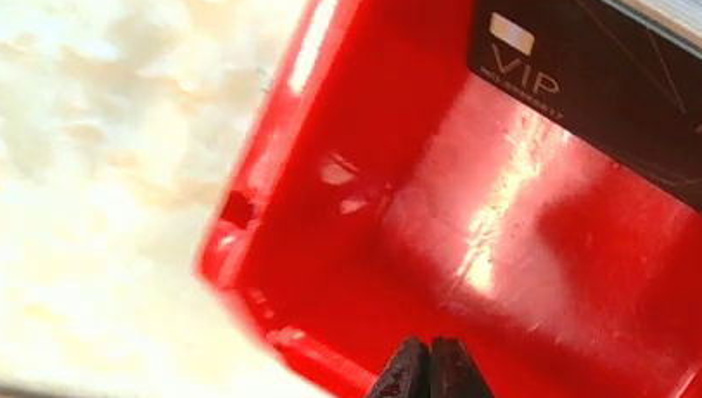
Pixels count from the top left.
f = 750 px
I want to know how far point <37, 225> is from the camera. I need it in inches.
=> 10.9 in
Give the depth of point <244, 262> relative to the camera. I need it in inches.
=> 6.0 in
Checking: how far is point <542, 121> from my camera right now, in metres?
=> 0.197 m
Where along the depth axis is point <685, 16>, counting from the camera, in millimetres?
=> 132 mm
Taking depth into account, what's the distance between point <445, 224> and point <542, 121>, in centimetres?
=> 4.0 cm
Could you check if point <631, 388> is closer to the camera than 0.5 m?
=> yes
